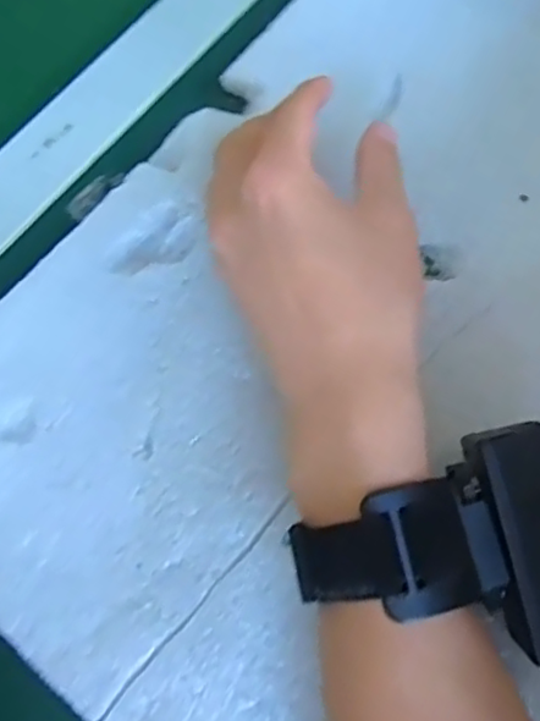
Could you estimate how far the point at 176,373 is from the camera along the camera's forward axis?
1.000 ft

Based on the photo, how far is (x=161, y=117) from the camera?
340 millimetres

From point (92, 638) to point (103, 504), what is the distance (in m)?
0.044

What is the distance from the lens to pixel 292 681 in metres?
0.276

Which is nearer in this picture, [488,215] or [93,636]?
[93,636]

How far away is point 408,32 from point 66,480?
0.839 feet

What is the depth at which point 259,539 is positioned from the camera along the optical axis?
28.6 cm

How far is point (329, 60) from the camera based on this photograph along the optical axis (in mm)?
332

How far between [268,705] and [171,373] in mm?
122

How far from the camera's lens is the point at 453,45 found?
1.090 ft

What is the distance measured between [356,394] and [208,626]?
0.108 m

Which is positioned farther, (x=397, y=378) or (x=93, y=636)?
(x=93, y=636)

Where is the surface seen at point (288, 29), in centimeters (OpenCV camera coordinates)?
(0.9, -16.6, 33.8)

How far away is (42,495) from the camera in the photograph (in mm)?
295

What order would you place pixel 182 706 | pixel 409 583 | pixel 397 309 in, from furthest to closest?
pixel 182 706 > pixel 397 309 > pixel 409 583

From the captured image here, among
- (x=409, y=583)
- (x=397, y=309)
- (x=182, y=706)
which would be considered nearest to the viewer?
(x=409, y=583)

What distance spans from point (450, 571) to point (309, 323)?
0.084 m

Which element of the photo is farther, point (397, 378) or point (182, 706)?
point (182, 706)

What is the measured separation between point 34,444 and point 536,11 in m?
0.305

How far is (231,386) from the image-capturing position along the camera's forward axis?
0.993 feet

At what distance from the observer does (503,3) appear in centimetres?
33.2

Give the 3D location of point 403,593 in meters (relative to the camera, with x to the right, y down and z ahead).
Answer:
(0.038, 0.063, 0.215)

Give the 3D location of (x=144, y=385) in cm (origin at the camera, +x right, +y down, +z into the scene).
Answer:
(-5.0, 0.8, 30.4)
